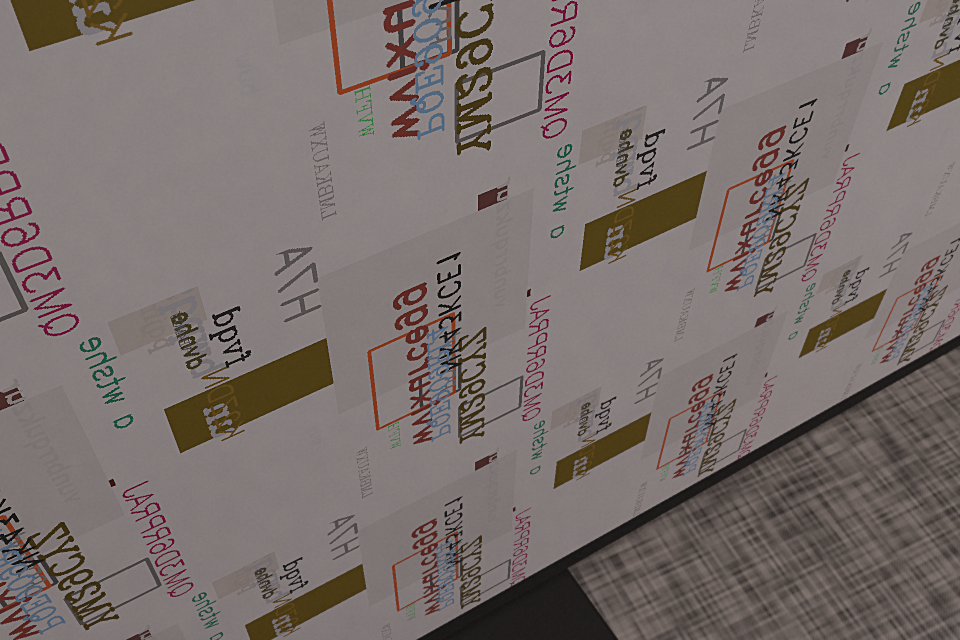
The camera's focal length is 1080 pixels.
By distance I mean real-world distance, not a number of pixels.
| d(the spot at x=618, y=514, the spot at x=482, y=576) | 5 centimetres |
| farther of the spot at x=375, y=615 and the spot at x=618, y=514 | The spot at x=618, y=514 |
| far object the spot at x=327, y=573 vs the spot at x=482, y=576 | The spot at x=482, y=576 |
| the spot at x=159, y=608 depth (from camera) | 23 centimetres |
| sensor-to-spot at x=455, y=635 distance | 44 centimetres |
